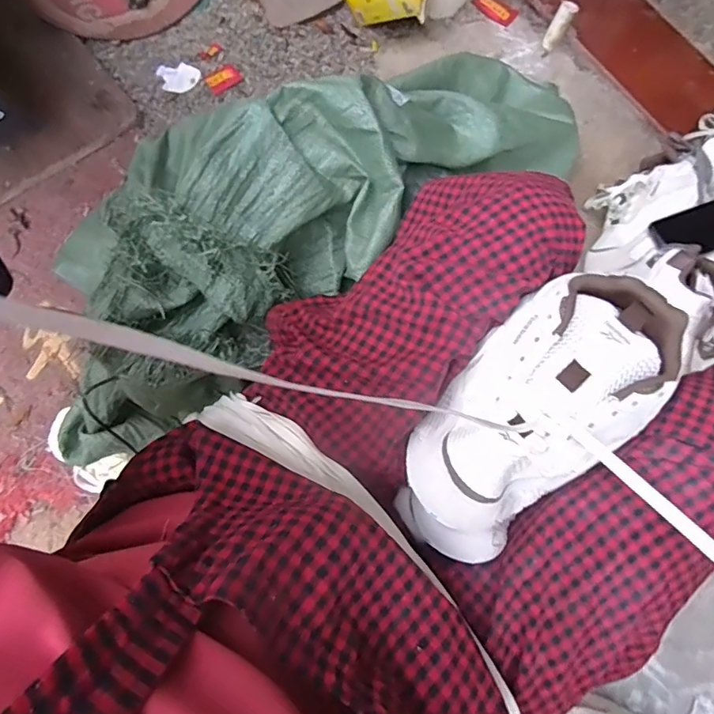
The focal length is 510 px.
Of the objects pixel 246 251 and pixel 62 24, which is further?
pixel 62 24

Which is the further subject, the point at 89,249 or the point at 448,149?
the point at 448,149

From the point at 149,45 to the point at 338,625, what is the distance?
3.591ft

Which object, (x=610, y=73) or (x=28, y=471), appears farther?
(x=610, y=73)

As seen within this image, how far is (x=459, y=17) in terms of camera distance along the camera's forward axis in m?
1.007

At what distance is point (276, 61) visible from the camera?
0.989 meters

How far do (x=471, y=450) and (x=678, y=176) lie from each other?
2.164ft

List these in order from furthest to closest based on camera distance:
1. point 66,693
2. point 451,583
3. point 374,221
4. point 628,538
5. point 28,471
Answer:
1. point 28,471
2. point 374,221
3. point 451,583
4. point 628,538
5. point 66,693

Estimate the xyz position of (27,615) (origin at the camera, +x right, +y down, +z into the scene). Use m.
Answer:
(-0.120, 0.094, 0.185)

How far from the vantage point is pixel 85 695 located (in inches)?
6.89

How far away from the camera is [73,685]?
0.572ft

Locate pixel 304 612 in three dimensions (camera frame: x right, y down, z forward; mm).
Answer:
(-27, 128, 258)

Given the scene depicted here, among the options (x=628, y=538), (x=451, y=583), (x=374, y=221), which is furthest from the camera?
(x=374, y=221)

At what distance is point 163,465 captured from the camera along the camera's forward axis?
1.174 feet

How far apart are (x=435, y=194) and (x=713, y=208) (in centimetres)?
50.8

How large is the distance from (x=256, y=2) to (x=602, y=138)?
73.7 cm

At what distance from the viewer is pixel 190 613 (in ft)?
0.740

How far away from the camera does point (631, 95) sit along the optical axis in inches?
36.43

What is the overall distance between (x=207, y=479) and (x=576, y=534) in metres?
0.259

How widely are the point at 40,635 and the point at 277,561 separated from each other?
0.344 feet

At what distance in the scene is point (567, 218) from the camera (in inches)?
15.67

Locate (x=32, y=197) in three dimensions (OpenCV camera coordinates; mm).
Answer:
(-556, -274, 846)

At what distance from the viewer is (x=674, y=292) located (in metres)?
0.633
